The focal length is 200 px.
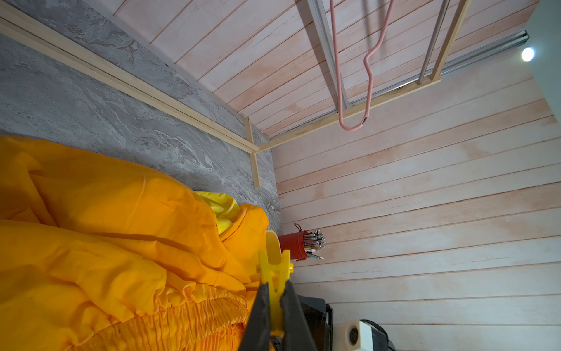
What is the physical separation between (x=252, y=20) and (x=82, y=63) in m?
0.354

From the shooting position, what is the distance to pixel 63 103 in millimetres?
291

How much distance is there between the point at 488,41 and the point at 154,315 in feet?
3.645

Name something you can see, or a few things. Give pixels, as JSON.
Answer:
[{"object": "yellow clothespin", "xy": [274, 267]}]

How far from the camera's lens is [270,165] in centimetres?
86.7

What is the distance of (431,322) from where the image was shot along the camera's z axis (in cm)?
65.1

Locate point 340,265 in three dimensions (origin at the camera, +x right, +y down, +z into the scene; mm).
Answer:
(264, 328, 801)

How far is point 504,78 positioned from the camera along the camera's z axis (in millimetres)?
670

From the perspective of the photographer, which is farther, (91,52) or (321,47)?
(321,47)

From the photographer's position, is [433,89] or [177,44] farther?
[433,89]

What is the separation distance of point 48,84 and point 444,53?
71.2 cm

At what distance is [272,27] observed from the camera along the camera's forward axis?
1.656ft

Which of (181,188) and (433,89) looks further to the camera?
(433,89)

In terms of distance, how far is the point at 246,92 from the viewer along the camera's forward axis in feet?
2.264

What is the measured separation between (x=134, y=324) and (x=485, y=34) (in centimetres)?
108.7

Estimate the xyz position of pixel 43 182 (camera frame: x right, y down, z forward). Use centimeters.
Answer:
(-24.9, 0.2, 21.0)

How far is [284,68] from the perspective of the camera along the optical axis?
635mm

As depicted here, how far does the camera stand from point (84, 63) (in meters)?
0.311
